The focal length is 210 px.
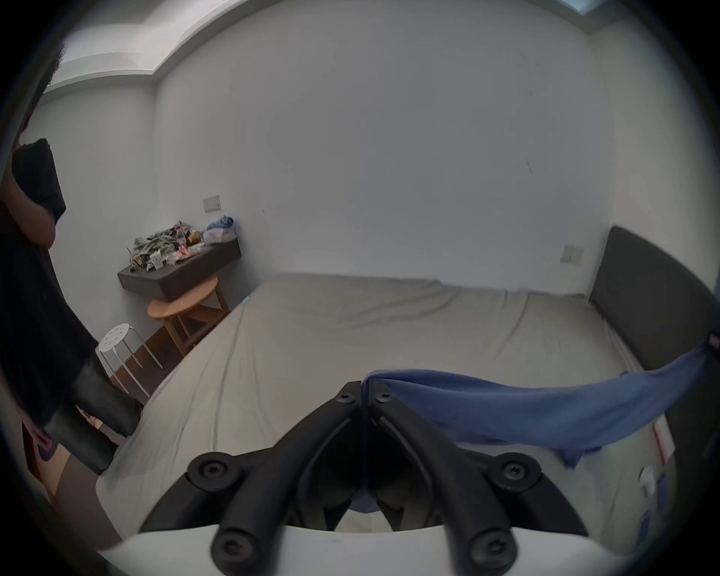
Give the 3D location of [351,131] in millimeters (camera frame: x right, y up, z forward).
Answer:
(-42, 718, 802)

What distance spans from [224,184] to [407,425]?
4.844 ft

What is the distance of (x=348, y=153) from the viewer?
2.820ft

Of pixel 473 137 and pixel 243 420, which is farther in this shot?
pixel 473 137

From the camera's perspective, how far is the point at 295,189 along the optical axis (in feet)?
3.271

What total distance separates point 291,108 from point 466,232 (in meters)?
1.066

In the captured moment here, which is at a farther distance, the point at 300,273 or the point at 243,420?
the point at 300,273

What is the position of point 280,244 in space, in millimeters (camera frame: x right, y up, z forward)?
(-474, 263, 1192)

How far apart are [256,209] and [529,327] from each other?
147.5 cm

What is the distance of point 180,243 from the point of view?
958 mm

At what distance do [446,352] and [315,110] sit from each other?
1158mm

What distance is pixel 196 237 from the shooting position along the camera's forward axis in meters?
1.062

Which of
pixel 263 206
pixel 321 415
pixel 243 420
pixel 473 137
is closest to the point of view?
pixel 321 415

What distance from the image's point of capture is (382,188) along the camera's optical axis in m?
0.918

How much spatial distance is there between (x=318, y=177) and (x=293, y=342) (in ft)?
2.539

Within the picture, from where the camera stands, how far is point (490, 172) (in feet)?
2.482

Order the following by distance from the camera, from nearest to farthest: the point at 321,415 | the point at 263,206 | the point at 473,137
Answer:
1. the point at 321,415
2. the point at 473,137
3. the point at 263,206

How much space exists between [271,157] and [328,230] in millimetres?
514

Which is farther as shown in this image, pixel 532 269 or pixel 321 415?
pixel 532 269

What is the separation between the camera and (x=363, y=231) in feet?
3.446

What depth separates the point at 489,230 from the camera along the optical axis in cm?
89.3

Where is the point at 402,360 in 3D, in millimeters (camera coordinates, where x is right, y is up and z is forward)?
(126, -212, 602)

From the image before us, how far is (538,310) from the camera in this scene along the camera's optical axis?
73.2 cm
